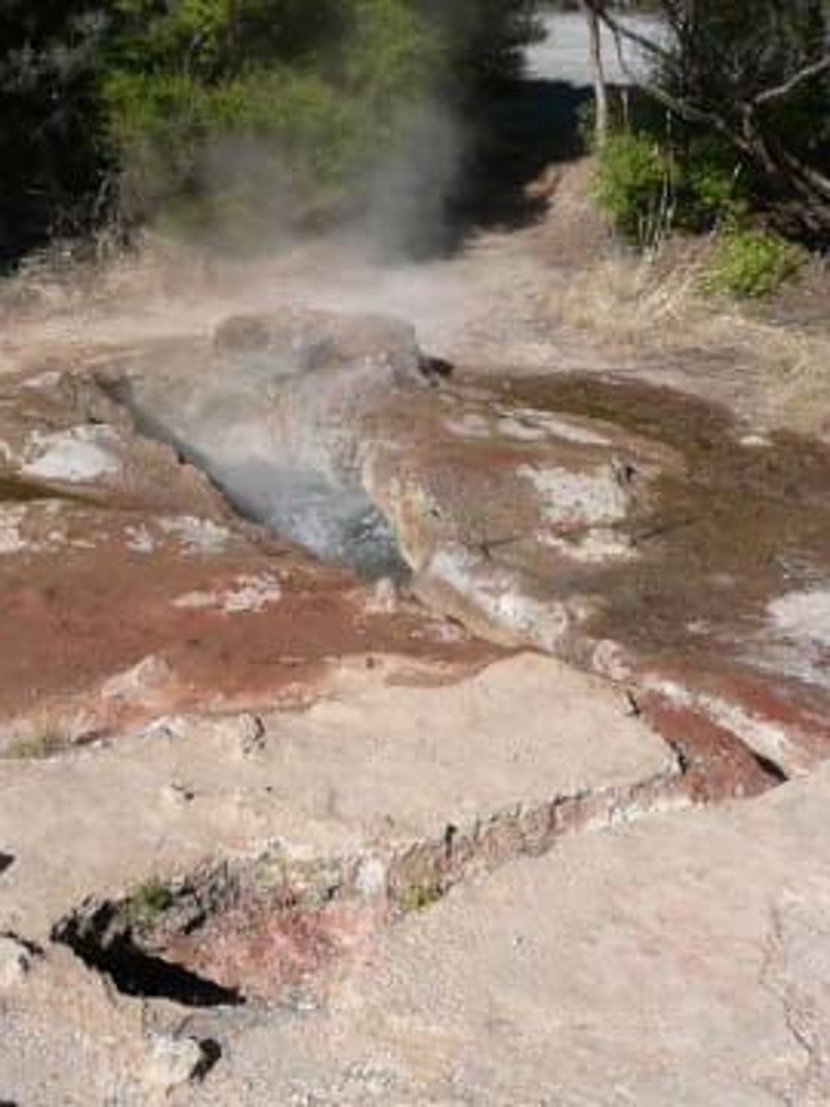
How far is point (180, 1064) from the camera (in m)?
3.951
